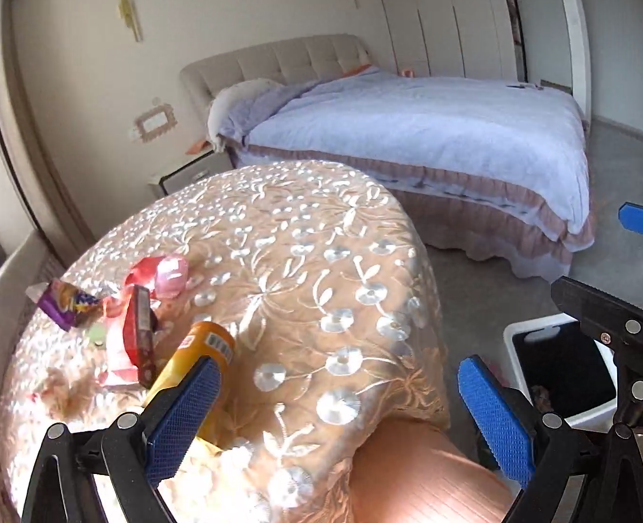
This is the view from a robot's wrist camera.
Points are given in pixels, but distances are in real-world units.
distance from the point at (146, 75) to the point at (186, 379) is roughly 217 cm
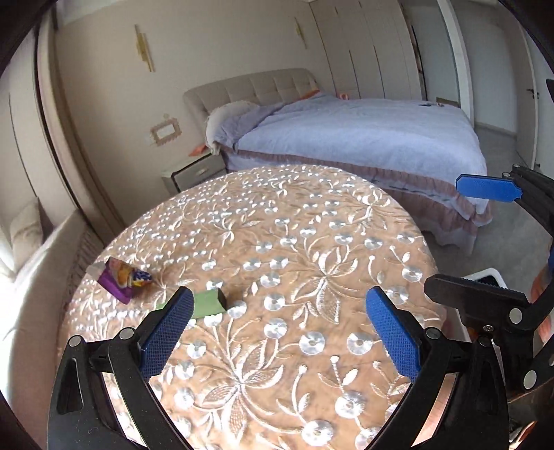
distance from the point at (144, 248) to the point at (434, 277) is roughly 51 cm
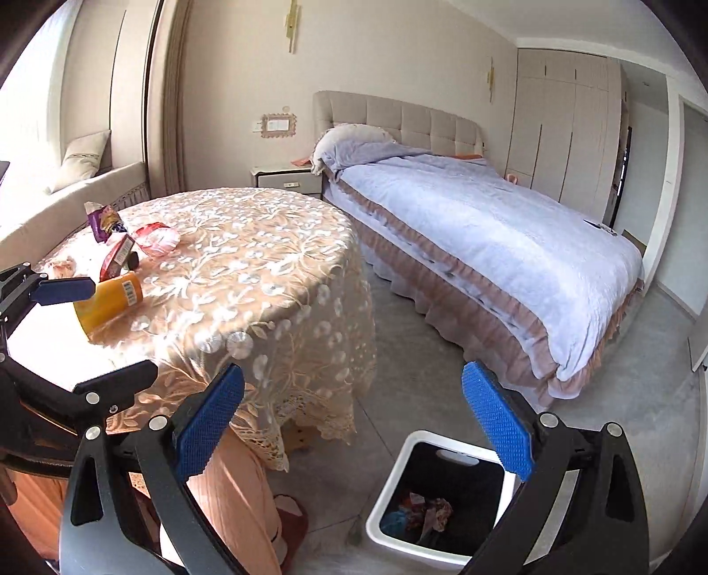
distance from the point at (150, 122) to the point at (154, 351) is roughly 166 cm
